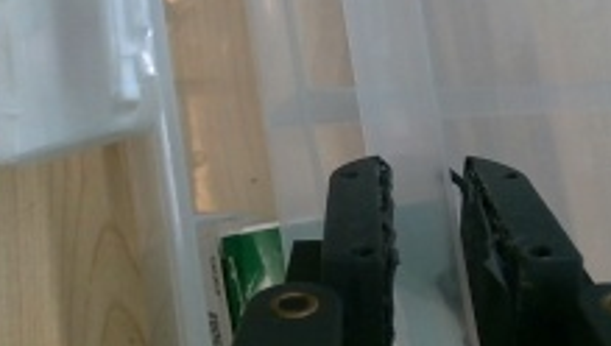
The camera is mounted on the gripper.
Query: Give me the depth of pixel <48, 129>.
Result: Close to 16.7 centimeters.
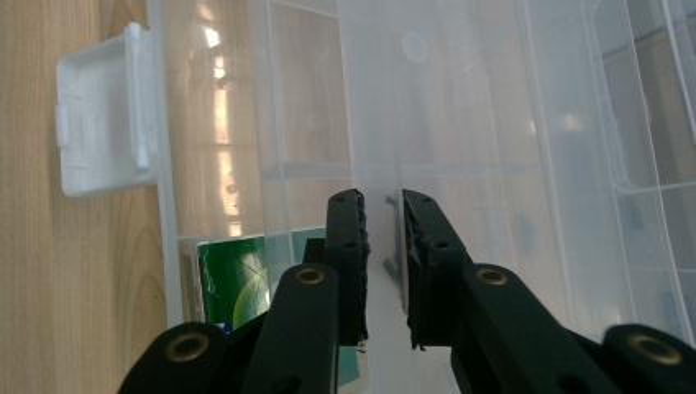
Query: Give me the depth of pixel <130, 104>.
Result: Close to 14.2 centimeters.
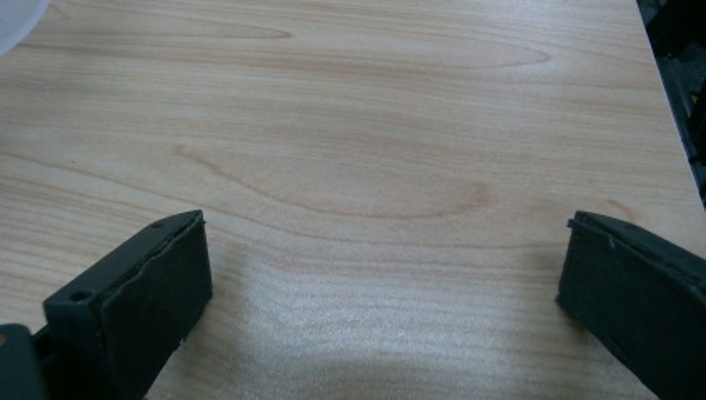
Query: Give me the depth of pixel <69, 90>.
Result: Close to 12.8 centimeters.
